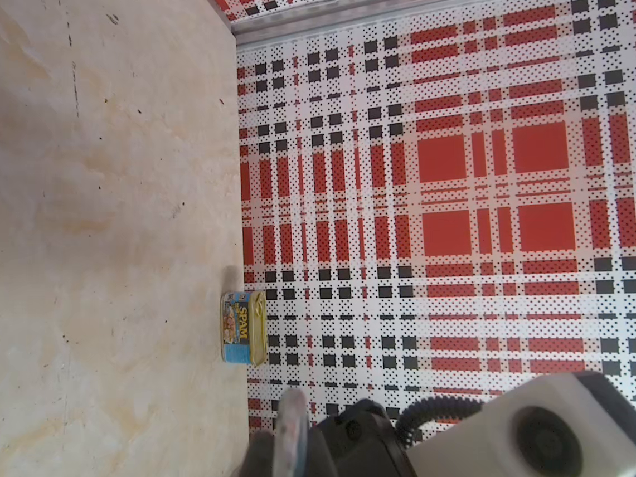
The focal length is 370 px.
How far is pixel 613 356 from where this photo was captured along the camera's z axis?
58.6cm

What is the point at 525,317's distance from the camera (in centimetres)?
60.9

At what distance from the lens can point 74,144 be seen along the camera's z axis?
0.292m

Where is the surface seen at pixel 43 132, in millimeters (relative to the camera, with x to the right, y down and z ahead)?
(-205, -74, 263)

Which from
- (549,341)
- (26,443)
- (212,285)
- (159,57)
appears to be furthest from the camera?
(549,341)

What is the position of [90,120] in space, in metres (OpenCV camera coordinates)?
(-0.197, -0.095, 0.308)

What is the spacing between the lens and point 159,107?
40.9 centimetres

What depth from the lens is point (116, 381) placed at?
325 mm

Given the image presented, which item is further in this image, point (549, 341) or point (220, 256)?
point (549, 341)

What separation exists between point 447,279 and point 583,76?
1.136 feet

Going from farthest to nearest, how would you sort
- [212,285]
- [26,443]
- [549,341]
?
[549,341], [212,285], [26,443]

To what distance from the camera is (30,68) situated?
0.255 m

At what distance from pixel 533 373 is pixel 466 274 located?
6.55 inches

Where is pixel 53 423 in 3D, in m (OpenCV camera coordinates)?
(-0.194, 0.127, 0.259)

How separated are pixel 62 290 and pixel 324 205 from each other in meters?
0.457

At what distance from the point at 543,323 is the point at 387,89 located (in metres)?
0.425

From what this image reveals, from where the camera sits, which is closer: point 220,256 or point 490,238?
point 220,256

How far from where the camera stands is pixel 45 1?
0.270 m

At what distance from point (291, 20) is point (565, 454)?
0.696 metres

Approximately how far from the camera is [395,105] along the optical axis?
25.67 inches

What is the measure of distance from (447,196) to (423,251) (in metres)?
0.091

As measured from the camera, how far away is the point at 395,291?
0.644 metres

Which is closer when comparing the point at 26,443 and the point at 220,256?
the point at 26,443
